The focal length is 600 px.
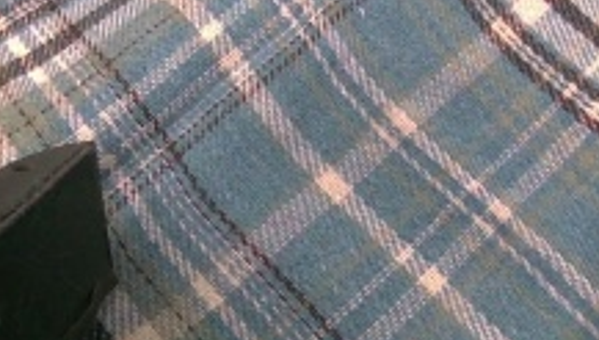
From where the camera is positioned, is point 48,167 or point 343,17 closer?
point 48,167

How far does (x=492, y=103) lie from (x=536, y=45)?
0.56 inches

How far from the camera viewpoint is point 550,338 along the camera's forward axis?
8.5cm

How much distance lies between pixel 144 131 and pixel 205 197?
15mm

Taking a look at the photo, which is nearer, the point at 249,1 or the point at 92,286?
the point at 92,286

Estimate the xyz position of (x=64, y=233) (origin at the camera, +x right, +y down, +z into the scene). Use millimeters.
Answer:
(-29, 8, 77)

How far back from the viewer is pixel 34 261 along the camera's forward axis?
7.2cm

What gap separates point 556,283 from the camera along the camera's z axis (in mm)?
87

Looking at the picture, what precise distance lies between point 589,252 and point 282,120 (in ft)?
0.17

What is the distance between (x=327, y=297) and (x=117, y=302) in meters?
0.03

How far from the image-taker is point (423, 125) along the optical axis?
0.10m

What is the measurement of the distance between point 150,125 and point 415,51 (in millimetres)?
46

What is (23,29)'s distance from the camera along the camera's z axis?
0.364 feet

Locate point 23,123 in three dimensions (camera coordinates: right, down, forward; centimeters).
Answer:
(-4.4, -0.8, 9.9)

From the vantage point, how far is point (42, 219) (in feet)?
0.24

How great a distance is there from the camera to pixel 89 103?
3.99 inches

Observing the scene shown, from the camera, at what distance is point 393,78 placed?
0.10 m

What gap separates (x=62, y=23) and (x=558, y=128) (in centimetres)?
8.9

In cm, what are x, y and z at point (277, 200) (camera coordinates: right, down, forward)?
(-0.3, 0.5, 9.4)

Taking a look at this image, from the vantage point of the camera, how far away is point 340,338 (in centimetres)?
8.6

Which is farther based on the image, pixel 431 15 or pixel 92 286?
pixel 431 15
